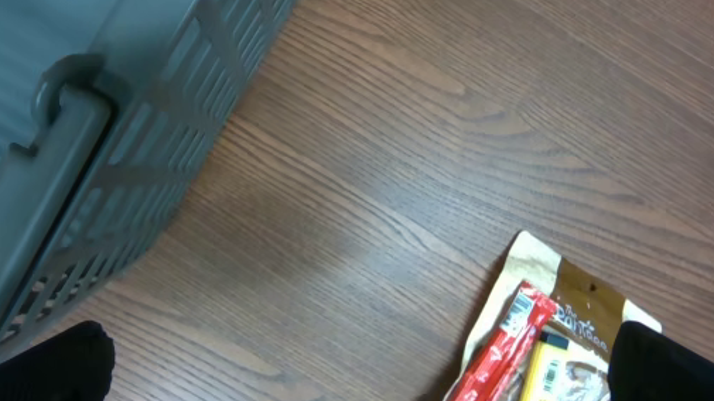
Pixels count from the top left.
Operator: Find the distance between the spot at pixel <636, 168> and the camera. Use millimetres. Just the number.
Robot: 404
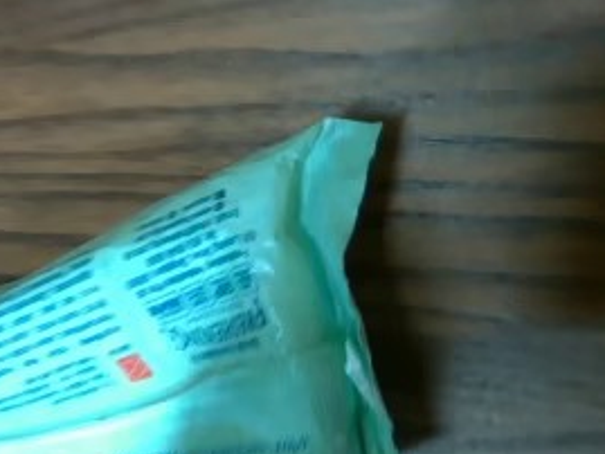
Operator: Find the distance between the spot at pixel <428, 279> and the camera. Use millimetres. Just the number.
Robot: 125
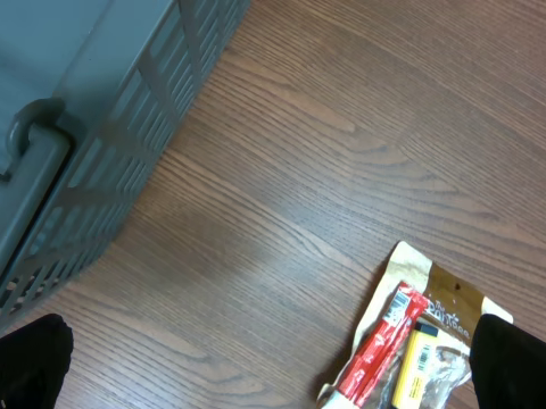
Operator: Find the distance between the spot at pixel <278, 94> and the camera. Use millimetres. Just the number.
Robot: 392
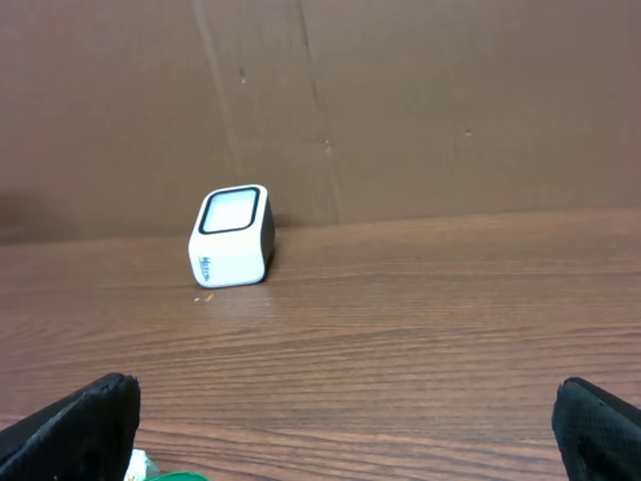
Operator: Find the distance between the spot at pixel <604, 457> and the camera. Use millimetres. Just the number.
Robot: 74
